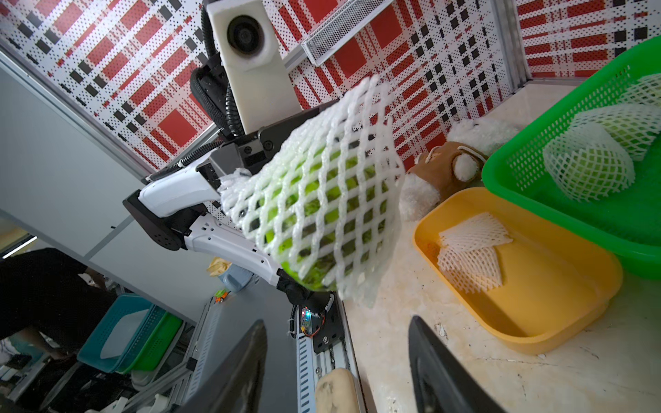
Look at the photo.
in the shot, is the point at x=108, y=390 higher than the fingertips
No.
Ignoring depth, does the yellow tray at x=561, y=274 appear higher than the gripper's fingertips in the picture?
Yes.
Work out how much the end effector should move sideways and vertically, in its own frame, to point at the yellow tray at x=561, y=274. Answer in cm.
The gripper should go 32 centimeters right and 14 centimeters down.
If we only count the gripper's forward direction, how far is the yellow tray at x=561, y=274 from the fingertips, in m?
The yellow tray at x=561, y=274: 0.19 meters.
